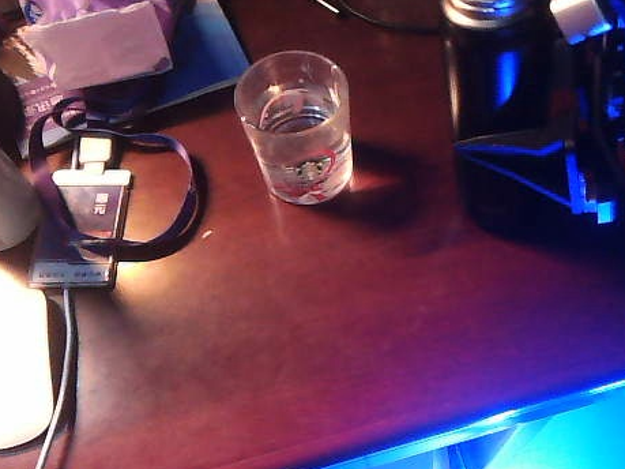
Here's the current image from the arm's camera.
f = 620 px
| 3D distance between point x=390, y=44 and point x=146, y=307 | 31.7 cm |
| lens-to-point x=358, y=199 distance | 49.5 cm |
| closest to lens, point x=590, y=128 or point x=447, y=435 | point x=590, y=128 |
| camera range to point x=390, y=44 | 57.2 cm |
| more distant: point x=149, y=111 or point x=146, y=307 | point x=149, y=111 |
